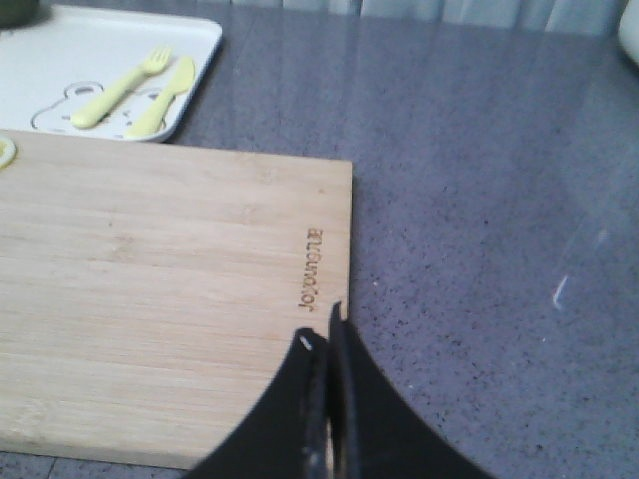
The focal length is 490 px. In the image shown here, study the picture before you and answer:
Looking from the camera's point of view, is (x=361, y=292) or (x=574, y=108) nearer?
(x=361, y=292)

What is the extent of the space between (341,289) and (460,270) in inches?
3.72

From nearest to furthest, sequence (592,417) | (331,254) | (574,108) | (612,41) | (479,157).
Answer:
1. (592,417)
2. (331,254)
3. (479,157)
4. (574,108)
5. (612,41)

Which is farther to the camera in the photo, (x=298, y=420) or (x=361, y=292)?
(x=361, y=292)

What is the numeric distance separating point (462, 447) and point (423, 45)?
521 mm

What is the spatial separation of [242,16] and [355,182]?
0.387 meters

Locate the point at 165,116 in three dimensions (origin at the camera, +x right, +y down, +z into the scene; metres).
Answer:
(-0.141, -0.112, 0.448)

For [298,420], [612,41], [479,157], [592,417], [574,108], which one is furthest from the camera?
[612,41]

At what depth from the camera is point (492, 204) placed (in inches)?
15.59

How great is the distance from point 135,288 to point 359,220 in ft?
0.543

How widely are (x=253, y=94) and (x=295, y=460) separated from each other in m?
0.479

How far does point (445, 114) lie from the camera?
0.502m

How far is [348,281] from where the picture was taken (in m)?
0.301

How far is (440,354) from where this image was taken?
28.8 centimetres

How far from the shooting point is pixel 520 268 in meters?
0.345

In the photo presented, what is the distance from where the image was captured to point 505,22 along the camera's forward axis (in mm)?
679

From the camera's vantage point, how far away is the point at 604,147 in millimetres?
473

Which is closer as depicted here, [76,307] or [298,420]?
[298,420]

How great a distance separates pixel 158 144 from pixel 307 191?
0.434 ft

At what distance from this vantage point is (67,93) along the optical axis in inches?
18.65

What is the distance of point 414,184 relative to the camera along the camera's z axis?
1.343 ft

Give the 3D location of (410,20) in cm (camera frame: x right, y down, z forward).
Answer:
(12.7, -30.6, 68.6)

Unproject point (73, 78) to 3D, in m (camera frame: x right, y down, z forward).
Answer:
(-0.248, -0.162, 0.496)
